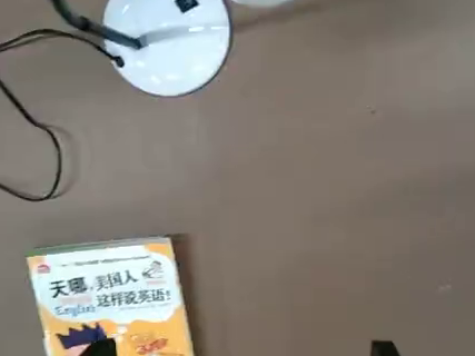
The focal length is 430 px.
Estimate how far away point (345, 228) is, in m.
0.507
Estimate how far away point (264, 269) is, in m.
0.521
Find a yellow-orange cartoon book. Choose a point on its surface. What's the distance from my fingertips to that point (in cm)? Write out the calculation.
Where the fingertips would meet: at (246, 346), depth ≈ 15.6 cm
Yellow-orange cartoon book: at (115, 289), depth ≈ 50.6 cm
Forward = object depth - fingertip depth = 50.6 - 15.6 = 35.0 cm
Right of the fingertips ≈ -17.2 cm
Down from the fingertips ≈ 4.7 cm
Total distance = √(forward² + right² + down²) = √(35.0² + (-17.2)² + 4.7²) = 39.3 cm
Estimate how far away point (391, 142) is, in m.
0.488
